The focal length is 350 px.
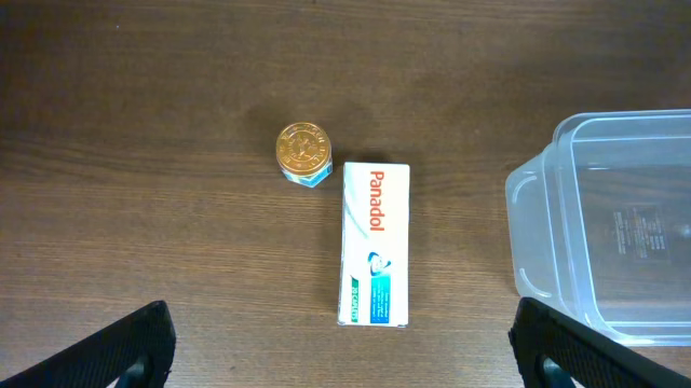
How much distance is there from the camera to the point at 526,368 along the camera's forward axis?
0.294 ft

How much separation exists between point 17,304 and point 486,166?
400 millimetres

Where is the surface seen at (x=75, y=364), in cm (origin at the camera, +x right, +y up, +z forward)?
(-4.9, -3.0, 6.2)

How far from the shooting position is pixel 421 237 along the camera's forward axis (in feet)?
0.953

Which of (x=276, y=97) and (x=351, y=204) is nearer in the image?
(x=351, y=204)

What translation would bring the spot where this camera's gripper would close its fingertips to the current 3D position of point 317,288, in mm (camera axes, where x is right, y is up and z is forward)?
(-22, -41, 186)

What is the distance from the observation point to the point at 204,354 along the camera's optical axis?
0.889 feet

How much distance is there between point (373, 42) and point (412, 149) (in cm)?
11.0

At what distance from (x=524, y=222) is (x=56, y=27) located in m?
0.459

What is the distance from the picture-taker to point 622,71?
323 millimetres

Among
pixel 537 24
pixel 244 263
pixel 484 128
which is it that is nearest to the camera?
pixel 244 263

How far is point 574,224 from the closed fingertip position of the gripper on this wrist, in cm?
17.4

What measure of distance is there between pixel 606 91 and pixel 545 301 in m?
0.207

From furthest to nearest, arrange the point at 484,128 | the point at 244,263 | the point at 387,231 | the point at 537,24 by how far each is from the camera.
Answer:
the point at 537,24 → the point at 484,128 → the point at 244,263 → the point at 387,231

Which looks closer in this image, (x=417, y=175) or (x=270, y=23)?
(x=417, y=175)

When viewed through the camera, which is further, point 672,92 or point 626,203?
point 672,92

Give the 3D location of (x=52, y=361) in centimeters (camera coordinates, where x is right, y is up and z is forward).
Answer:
(-5.4, -3.0, 6.3)

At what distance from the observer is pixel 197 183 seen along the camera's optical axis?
0.298 m

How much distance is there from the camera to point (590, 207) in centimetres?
29.6

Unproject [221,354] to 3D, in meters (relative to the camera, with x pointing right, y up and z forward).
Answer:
(-0.097, -0.124, 0.271)

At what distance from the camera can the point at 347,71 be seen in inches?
12.63

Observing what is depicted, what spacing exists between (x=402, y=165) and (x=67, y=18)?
345 mm

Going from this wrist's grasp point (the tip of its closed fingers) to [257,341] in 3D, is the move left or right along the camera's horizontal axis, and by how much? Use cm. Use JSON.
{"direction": "left", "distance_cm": 6.9}

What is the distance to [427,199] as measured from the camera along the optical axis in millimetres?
297

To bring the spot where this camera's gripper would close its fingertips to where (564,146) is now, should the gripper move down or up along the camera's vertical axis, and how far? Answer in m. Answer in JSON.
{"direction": "up", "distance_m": 0.064}

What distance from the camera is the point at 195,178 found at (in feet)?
0.981

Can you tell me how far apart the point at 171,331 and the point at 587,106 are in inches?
14.42
